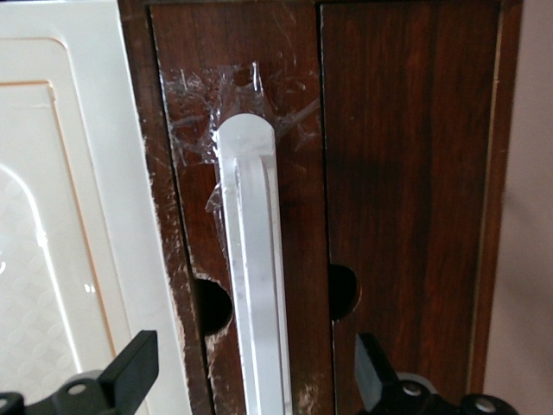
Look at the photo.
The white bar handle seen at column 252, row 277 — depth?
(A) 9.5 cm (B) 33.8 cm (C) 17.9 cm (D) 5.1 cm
(C) 17.9 cm
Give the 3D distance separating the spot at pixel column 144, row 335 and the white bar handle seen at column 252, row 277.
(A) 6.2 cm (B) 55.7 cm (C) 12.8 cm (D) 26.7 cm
(A) 6.2 cm
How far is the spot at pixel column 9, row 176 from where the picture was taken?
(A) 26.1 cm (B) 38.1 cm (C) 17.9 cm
(C) 17.9 cm
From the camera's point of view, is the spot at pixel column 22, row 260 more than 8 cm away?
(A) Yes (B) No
(A) Yes
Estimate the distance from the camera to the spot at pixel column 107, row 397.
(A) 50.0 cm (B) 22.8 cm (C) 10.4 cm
(C) 10.4 cm
